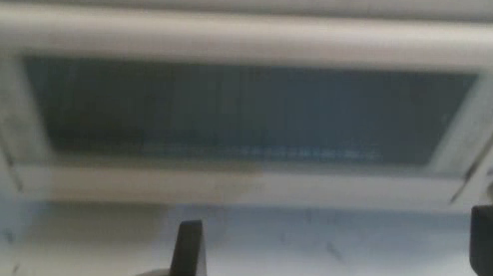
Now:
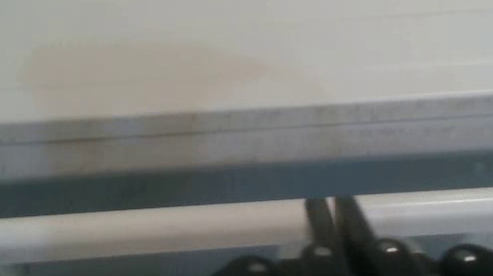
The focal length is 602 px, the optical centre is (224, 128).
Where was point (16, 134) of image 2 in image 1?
out of view
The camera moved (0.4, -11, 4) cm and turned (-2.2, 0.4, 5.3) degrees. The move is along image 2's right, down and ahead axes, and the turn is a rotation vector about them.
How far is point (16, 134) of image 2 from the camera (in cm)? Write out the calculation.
Match in image 1: out of view, so can't triangulate
Depth by eye ≈ 29.5 cm
